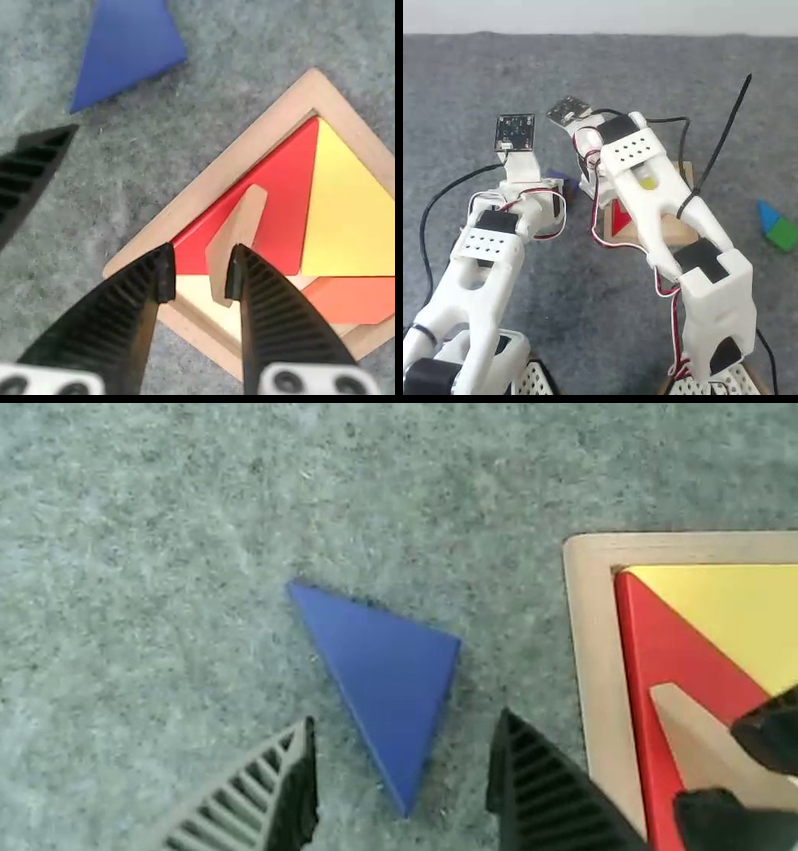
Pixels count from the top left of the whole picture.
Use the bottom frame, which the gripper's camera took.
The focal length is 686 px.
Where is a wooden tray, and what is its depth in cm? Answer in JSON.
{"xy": [591, 650], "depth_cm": 18.9}
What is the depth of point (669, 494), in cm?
21.1
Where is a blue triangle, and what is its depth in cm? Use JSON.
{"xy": [384, 681], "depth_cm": 17.5}
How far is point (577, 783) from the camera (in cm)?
10.1
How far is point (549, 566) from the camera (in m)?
0.20
